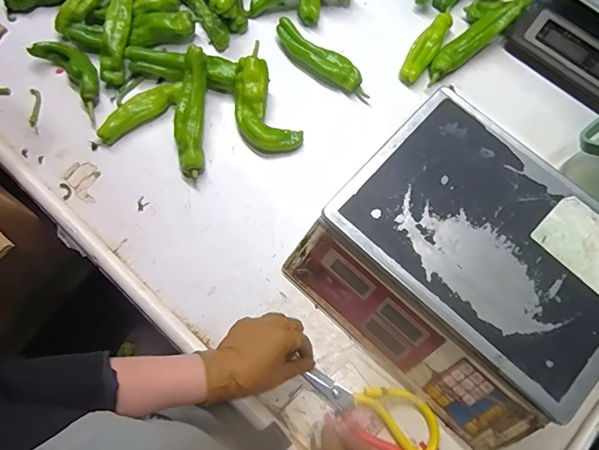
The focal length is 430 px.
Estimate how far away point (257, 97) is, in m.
0.597
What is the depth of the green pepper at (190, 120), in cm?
59.4
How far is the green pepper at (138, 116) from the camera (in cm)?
61.8
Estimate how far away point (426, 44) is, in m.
0.650
